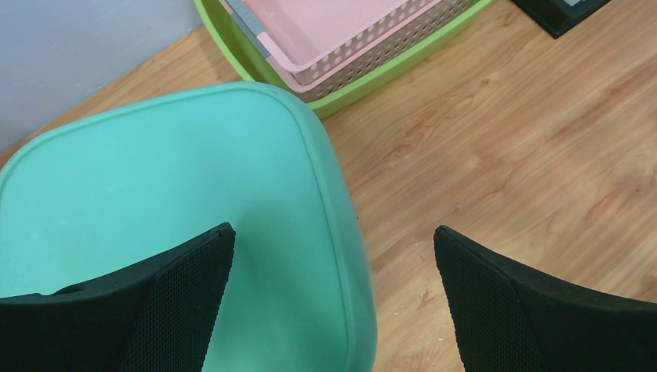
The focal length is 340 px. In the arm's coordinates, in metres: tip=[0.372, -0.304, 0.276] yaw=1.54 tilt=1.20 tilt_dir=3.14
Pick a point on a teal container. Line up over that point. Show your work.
Teal container: pixel (201, 158)
Where the gripper would land: (332, 230)
Gap right in the image: about -0.064 m
Gap up in the image: about 0.034 m
Image right, in the arm's axes = (cos(yaw), sin(yaw)) = (cos(1.54), sin(1.54)) = (0.031, 1.000)
Image up, in the arm's axes = (-sin(yaw), cos(yaw)) = (-1.000, 0.031)
Move = gap right * image right + gap up * image up = -0.064 * (0.031, 1.000) + 0.034 * (-1.000, 0.031) = (-0.036, -0.063) m
Goal = tip + move = (0.372, -0.304) + (-0.036, -0.063) = (0.336, -0.367) m
Distance to move = sqrt((-0.036)^2 + (-0.063)^2) = 0.073 m
Lined up before moving (within 0.02 m)? 0.073 >= 0.02, so no
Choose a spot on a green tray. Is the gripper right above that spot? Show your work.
Green tray: pixel (245, 58)
Where the gripper would land: (332, 230)
Gap right in the image: about -0.132 m
Gap up in the image: about 0.257 m
Image right, in the arm's axes = (cos(yaw), sin(yaw)) = (cos(1.54), sin(1.54)) = (0.031, 1.000)
Image up, in the arm's axes = (-sin(yaw), cos(yaw)) = (-1.000, 0.031)
Move = gap right * image right + gap up * image up = -0.132 * (0.031, 1.000) + 0.257 * (-1.000, 0.031) = (-0.261, -0.124) m
Goal = tip + move = (0.372, -0.304) + (-0.261, -0.124) = (0.111, -0.428) m
Distance to move = sqrt((-0.261)^2 + (-0.124)^2) = 0.289 m
Lined up (within 0.02 m)? 0.289 >= 0.02, so no
